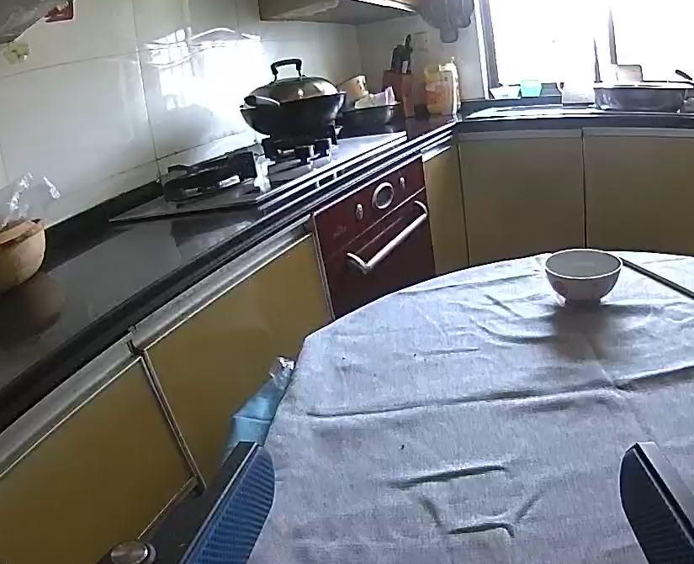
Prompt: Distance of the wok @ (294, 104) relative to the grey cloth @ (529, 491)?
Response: 111.7 centimeters

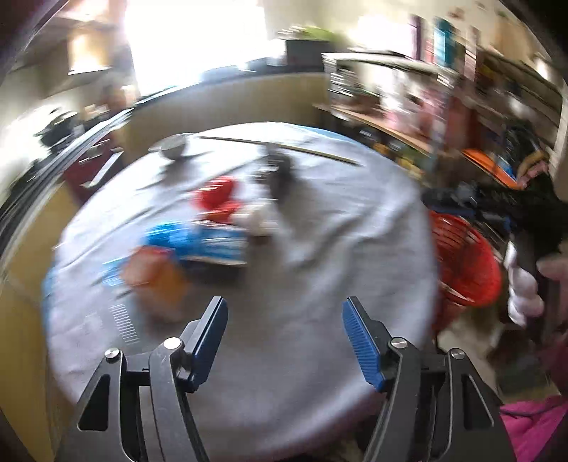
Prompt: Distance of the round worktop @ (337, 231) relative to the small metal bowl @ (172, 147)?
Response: 47.7 centimeters

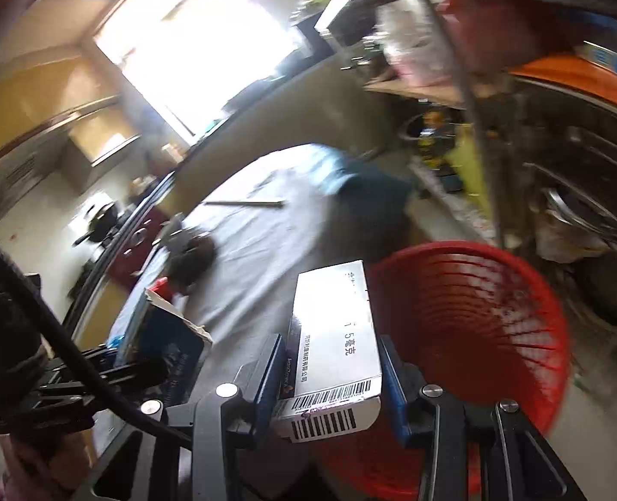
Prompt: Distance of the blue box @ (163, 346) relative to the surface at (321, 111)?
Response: 155.4 centimeters

